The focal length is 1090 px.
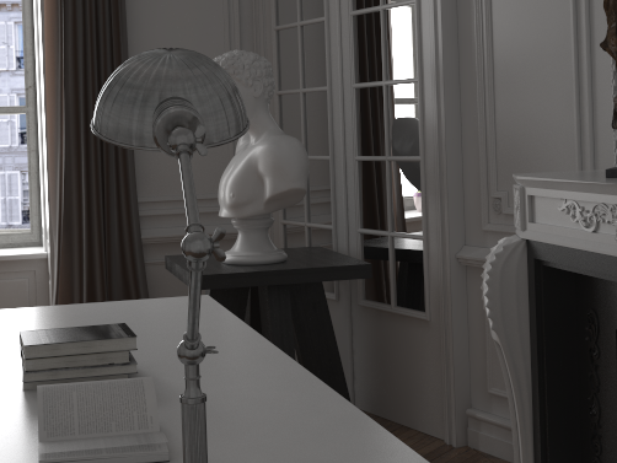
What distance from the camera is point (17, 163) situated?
8903mm

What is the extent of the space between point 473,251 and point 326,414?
2316 millimetres

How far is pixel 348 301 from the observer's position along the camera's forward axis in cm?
515

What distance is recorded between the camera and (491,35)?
4247 mm

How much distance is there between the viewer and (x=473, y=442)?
4526 mm

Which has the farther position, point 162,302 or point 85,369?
point 162,302

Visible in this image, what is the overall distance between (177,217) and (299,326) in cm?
124

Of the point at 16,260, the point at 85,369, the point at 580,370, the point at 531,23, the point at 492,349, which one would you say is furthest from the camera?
the point at 16,260

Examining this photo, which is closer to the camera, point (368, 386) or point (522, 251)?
point (522, 251)

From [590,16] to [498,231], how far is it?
928 mm

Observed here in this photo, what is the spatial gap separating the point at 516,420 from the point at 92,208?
267 cm

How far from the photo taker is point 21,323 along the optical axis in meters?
3.35

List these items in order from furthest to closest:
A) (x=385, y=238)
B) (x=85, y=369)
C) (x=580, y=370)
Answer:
(x=385, y=238) > (x=580, y=370) > (x=85, y=369)

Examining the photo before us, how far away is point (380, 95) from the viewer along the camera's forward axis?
482cm

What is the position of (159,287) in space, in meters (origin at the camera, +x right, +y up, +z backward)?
(-0.79, -0.30, -5.75)

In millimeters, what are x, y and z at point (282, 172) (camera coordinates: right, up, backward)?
(-108, 241, -4430)

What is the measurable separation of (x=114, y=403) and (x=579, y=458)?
77.7 inches

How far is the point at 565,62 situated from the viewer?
3.94 m

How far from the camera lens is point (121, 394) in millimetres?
2093

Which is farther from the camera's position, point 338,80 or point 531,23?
point 338,80

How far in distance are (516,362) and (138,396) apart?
1.79 metres

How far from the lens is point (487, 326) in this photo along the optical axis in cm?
441

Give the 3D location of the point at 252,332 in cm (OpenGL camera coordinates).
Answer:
(-16, -28, -311)
